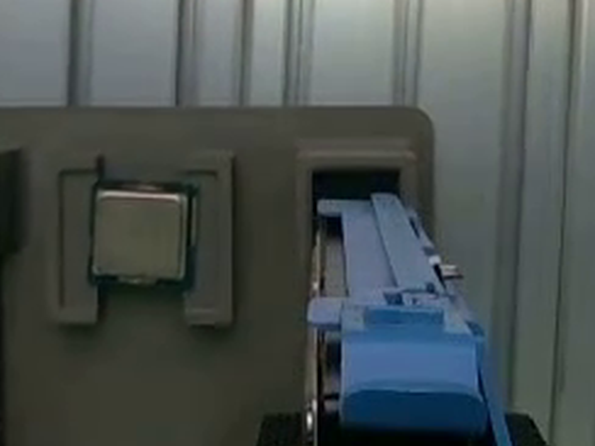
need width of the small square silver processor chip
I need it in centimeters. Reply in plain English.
I'd say 3.3 cm.
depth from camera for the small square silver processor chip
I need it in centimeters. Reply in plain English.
That's 33.3 cm.
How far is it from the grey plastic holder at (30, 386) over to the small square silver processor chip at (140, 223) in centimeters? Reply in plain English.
Close to 7.6 cm.
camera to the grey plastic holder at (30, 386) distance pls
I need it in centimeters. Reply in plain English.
About 34.7 cm.
